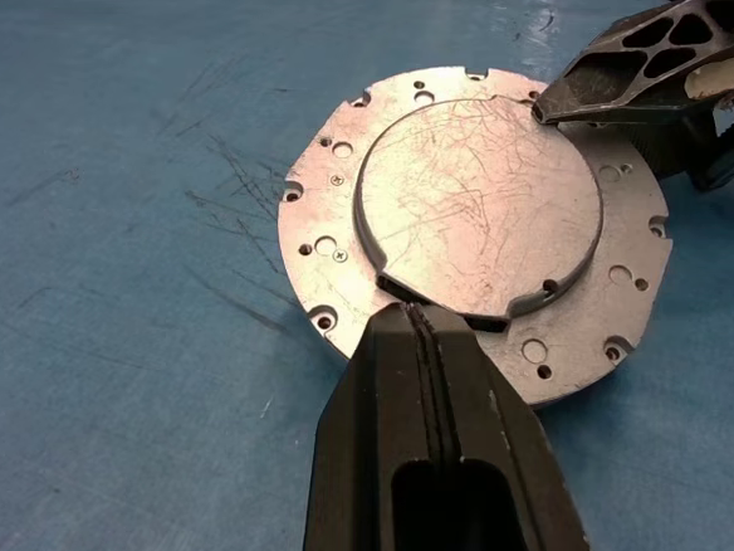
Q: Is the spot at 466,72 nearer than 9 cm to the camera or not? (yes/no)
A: no
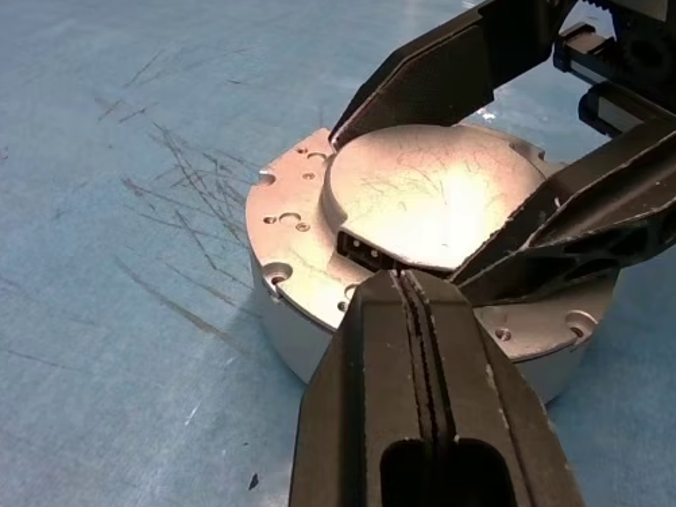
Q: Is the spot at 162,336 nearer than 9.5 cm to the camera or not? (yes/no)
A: no
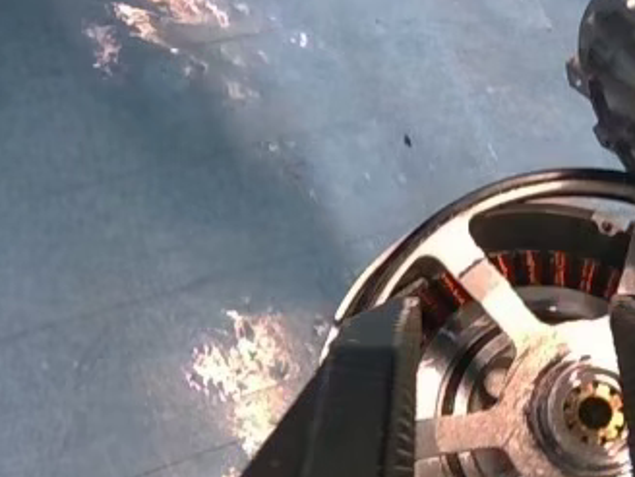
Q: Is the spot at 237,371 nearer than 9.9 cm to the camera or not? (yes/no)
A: no
